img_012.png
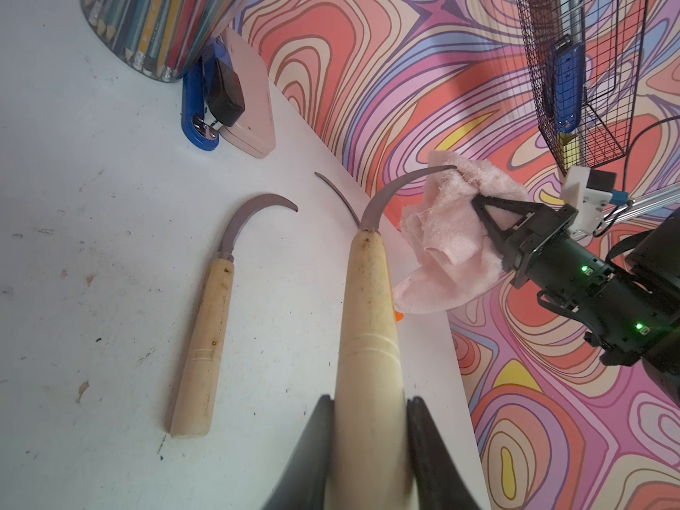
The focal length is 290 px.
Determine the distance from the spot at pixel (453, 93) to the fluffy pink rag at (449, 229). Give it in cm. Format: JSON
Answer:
{"estimate_cm": 35.5}
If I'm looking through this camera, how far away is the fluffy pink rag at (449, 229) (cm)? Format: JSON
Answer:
{"estimate_cm": 33.3}
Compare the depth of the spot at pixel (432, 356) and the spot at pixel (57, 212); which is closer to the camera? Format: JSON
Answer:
{"estimate": "spot at pixel (57, 212)"}
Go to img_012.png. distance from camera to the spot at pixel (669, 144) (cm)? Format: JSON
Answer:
{"estimate_cm": 59.2}
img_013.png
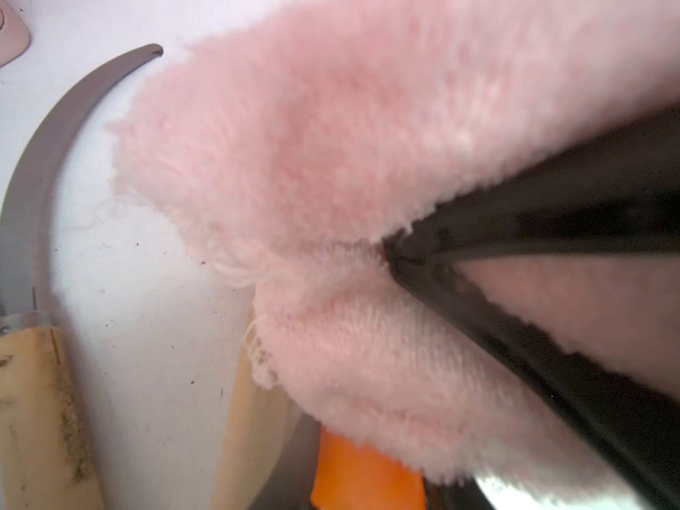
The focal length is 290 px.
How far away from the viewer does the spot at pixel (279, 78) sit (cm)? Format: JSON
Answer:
{"estimate_cm": 5.1}
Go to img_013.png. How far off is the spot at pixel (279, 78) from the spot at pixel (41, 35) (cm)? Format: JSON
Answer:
{"estimate_cm": 25.0}
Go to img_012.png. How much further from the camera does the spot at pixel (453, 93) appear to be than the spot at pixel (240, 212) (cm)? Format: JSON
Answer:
{"estimate_cm": 22.7}
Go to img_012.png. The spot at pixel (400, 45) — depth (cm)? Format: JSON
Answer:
{"estimate_cm": 48.5}
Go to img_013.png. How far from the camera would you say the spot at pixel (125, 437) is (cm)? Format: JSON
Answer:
{"estimate_cm": 13.5}
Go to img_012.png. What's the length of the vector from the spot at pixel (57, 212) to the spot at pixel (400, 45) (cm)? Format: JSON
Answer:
{"estimate_cm": 51.5}
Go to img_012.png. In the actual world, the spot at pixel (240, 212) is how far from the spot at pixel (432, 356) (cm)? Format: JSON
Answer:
{"estimate_cm": 52.7}
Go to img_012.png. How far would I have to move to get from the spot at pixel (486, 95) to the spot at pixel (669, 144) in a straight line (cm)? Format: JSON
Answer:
{"estimate_cm": 48.1}
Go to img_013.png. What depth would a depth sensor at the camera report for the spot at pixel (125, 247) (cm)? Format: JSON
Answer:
{"estimate_cm": 15.7}
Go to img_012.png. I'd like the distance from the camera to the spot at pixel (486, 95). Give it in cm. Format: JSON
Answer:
{"estimate_cm": 54.4}
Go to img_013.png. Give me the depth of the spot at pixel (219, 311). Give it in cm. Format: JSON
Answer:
{"estimate_cm": 14.7}
